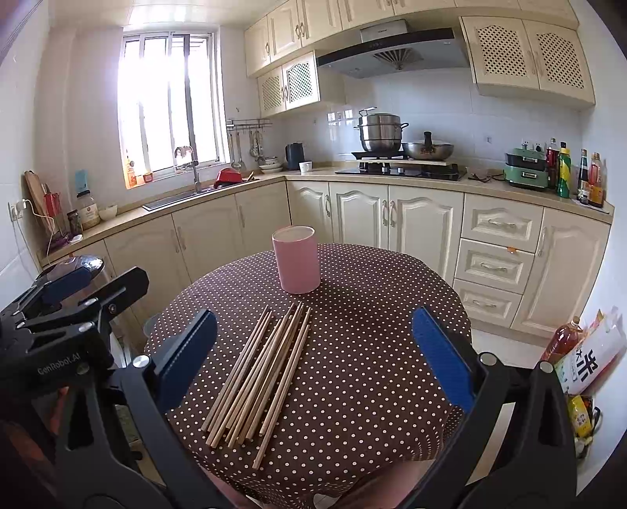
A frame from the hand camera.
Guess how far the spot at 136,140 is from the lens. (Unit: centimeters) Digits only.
138.0
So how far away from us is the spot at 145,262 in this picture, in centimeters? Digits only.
108.8
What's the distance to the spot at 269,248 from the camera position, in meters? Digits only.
1.736
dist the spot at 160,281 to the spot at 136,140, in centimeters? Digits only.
115.2
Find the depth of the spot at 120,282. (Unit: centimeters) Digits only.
10.3
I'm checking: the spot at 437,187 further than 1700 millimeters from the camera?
No
